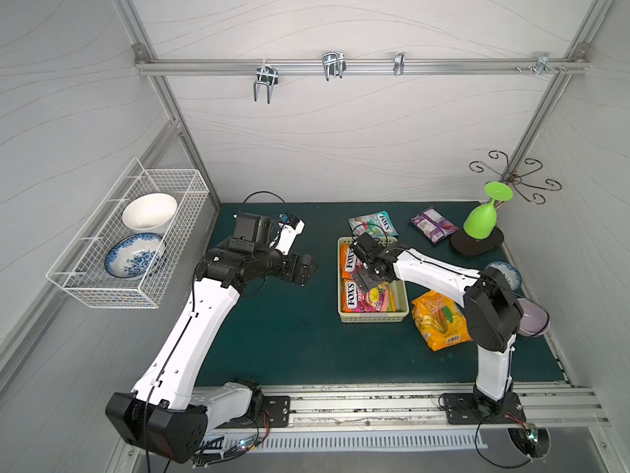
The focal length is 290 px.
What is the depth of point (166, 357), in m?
0.402
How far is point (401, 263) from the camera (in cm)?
63.5
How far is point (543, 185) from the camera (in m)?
0.851
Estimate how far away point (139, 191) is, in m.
0.752
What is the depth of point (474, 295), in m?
0.499
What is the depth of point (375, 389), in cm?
80.8
